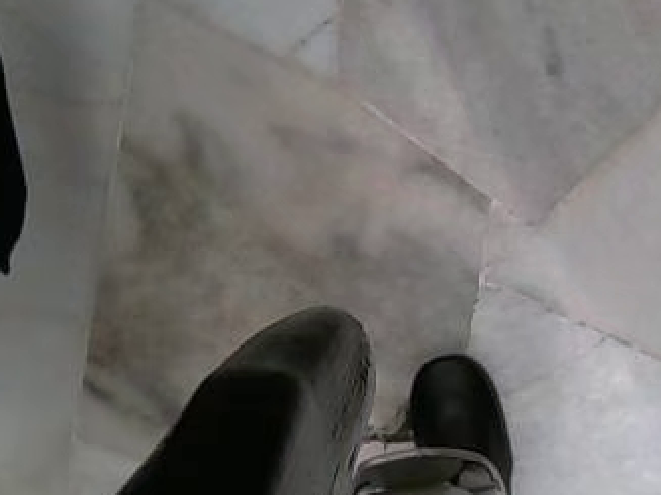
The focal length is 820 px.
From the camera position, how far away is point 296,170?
26.62 inches

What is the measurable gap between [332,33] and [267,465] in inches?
25.30

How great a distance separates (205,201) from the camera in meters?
0.692

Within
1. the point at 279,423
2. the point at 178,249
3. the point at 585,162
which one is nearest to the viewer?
the point at 279,423

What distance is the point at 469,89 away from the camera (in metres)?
0.647

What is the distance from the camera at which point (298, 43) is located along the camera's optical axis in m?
0.685

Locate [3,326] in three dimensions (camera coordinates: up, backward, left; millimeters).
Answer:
(-66, -724, 268)

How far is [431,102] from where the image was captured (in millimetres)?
654

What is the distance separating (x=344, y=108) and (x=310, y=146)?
42mm

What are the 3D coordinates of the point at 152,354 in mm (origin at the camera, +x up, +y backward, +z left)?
(-88, -693, 142)

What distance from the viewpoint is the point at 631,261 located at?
607mm

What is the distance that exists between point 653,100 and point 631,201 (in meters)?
0.082

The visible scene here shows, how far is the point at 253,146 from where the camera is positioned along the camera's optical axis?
2.252 feet

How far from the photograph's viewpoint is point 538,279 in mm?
623

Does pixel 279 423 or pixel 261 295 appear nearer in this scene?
pixel 279 423

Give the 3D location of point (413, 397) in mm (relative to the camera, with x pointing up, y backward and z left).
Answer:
(-115, -620, -64)

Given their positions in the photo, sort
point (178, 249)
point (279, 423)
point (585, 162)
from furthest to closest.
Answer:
1. point (178, 249)
2. point (585, 162)
3. point (279, 423)

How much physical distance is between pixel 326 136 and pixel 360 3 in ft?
0.370

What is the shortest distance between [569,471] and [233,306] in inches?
11.75

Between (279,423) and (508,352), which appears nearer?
(279,423)

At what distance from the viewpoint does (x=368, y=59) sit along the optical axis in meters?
0.669

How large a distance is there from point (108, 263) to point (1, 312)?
100mm
